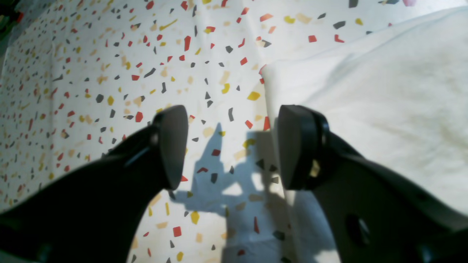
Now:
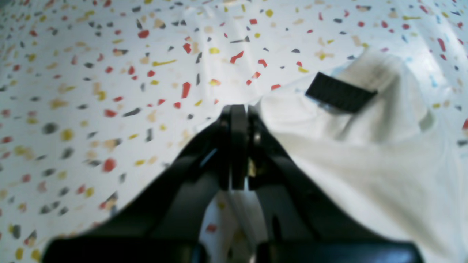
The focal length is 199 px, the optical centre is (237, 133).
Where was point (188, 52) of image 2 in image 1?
[185, 8]
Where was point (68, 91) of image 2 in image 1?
[107, 68]
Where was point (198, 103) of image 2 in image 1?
[198, 52]
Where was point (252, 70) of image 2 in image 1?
[241, 8]
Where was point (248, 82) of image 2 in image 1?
[239, 19]
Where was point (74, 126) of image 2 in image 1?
[114, 93]
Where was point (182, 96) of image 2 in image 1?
[185, 49]
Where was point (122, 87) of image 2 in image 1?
[140, 55]
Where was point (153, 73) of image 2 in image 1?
[160, 36]
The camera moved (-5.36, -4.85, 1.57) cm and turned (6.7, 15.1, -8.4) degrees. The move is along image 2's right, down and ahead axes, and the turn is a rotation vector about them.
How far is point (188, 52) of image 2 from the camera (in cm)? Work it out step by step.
Match in image 1: (185, 8)
Lens distortion: small
Without the rotation = (185, 8) rotated by (-6.7, -15.1, 8.4) degrees = (148, 18)
Parallax in x = 148 − 188 = -40 px
Pixels from centre = 148 − 237 = -89 px
Depth = (focal length × move right − pixels from centre × move ahead) / parallax = (199 × (-5.36) − (-89) × 1.57) / (-40) = (-1066.64 − (-139.73)) / (-40) = -926.91 / (-40) = 23.2 cm
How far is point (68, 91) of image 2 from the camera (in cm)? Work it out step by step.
Match in image 1: (107, 68)
Lens distortion: small
Without the rotation = (107, 68) rotated by (-6.7, -15.1, 8.4) degrees = (36, 55)
Parallax in y = 55 − 91 = -36 px
Pixels from centre = 55 − 133 = -78 px
Depth = (focal length × move down − pixels from centre × move ahead) / parallax = (199 × (-4.85) − (-78) × 1.57) / (-36) = (-965.15 − (-122.46)) / (-36) = -842.69 / (-36) = 23.4 cm
